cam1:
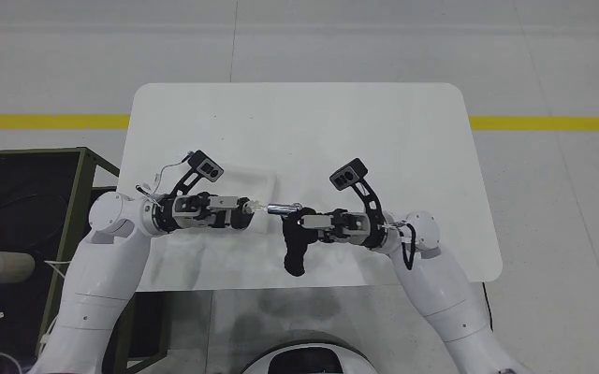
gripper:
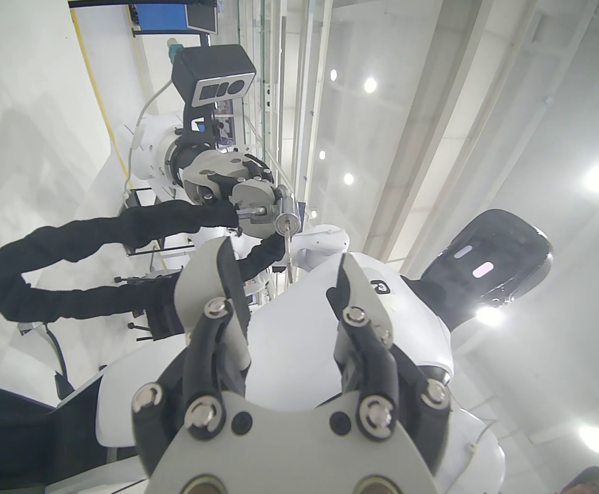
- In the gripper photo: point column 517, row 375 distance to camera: 10.3 ft
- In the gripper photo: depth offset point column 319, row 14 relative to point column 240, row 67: 10.6 ft
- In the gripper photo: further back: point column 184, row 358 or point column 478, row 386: point column 478, row 386
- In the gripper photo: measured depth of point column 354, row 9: 11.3 ft
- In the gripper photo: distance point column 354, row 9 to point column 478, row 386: 20.6 ft
